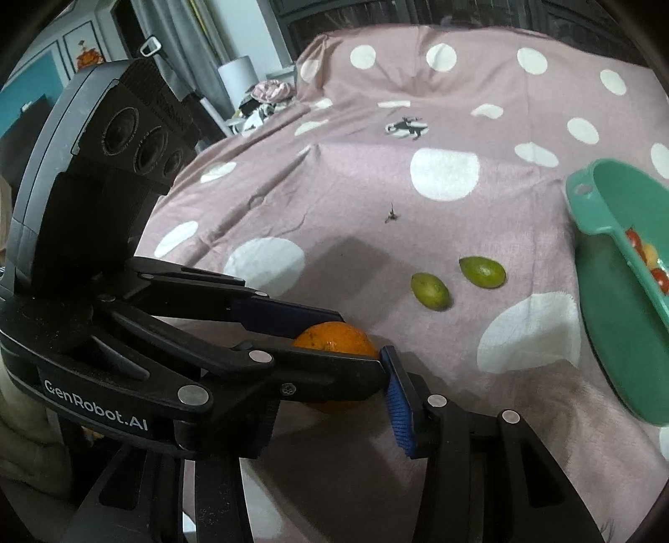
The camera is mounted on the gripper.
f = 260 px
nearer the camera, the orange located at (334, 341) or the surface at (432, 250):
The orange located at (334, 341).
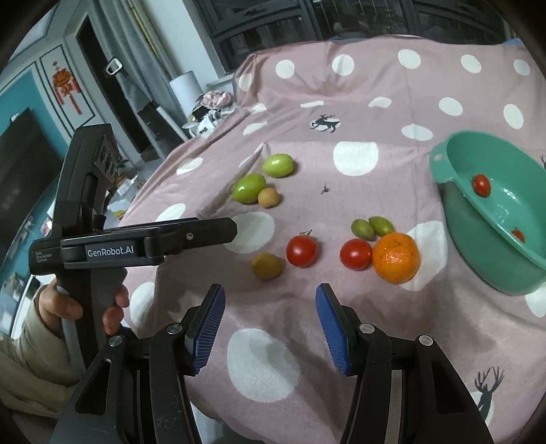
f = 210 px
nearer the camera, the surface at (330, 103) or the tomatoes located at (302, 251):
The tomatoes located at (302, 251).
